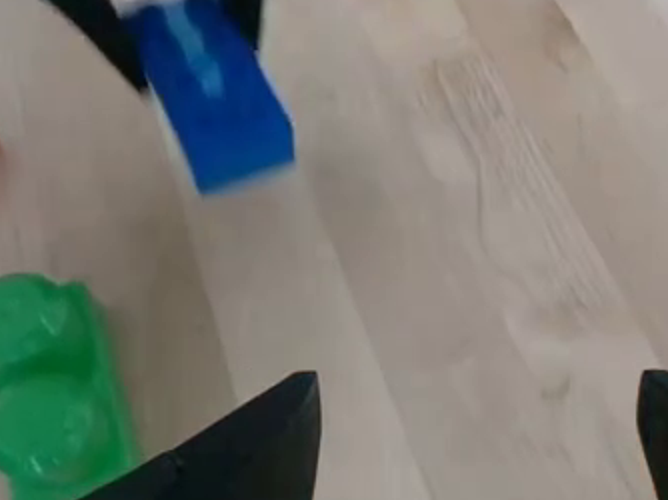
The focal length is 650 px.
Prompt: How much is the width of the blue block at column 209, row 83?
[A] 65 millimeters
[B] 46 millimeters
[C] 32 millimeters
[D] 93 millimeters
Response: [C] 32 millimeters

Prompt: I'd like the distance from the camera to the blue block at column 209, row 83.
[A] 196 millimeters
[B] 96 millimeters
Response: [A] 196 millimeters

